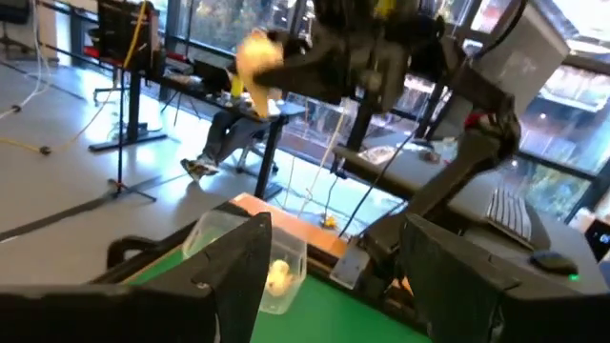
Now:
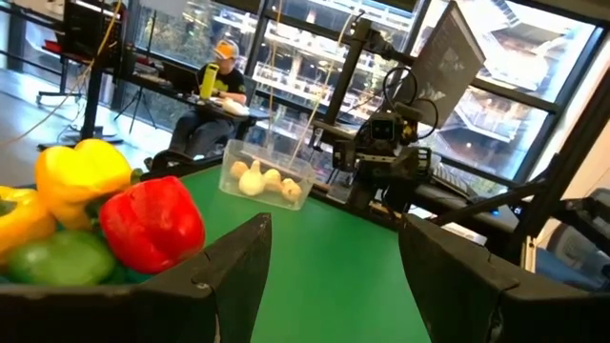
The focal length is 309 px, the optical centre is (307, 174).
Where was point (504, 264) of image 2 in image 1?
on the gripper
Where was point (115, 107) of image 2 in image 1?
[163, 98]
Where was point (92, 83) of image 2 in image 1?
[133, 82]
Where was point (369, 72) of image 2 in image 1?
hidden
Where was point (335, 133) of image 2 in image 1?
[358, 164]
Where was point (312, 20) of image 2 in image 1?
out of view
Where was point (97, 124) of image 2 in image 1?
[142, 121]
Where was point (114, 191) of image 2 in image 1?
out of view
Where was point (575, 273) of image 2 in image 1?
out of view
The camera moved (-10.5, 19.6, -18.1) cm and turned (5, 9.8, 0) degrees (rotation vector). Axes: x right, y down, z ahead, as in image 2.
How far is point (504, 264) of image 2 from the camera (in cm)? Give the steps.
In image 1: it moves with the camera, so can't triangulate
Depth ≈ 6.8 cm
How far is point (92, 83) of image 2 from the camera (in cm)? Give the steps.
In image 1: (133, 82)
Lens distortion: small
Without the rotation = (133, 82) rotated by (-5, -9.8, 0) degrees = (61, 101)
Shift in x = 61 − 92 = -31 px
Pixels from centre = 61 − 307 = -246 px
Depth = (focal length × move right − pixels from centre × move ahead) ÷ shift = (309 × (-10.5) − (-246) × (-18.1)) ÷ (-31) = (-3244.5 − 4452.6) ÷ (-31) = -7697.1 ÷ (-31) = 248.3 cm
